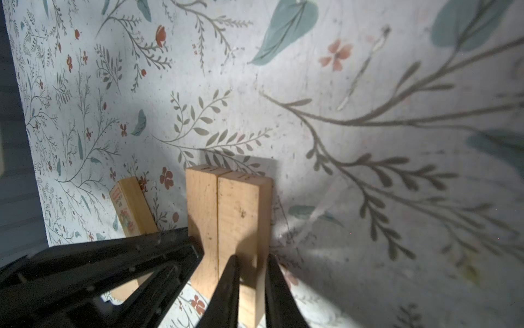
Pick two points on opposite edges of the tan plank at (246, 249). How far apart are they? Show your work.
True size ≈ 2.7 cm
Edge pixels: (218, 249), (268, 250)
Size in the image = √((268 − 218)² + (250 − 249)²) = 50 px
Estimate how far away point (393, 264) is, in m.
0.07
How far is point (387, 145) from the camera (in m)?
0.07
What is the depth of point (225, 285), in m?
0.07
